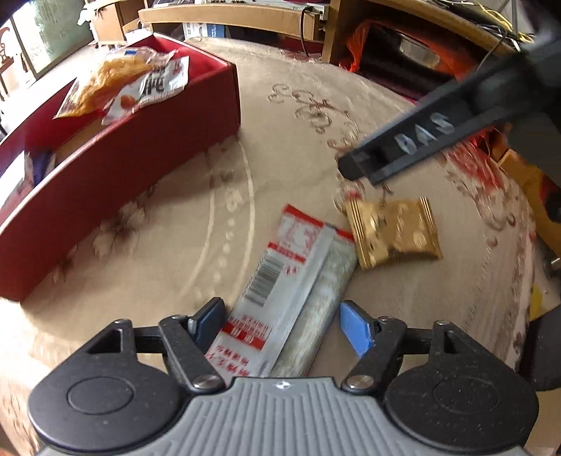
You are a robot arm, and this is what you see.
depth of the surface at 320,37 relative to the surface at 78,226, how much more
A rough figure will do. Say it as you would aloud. twenty-four centimetres
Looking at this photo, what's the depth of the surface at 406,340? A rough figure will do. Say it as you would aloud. nine centimetres
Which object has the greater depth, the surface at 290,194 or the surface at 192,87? the surface at 290,194
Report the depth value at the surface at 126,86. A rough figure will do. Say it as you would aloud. fifteen centimetres
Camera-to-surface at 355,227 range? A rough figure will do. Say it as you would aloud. eighteen centimetres
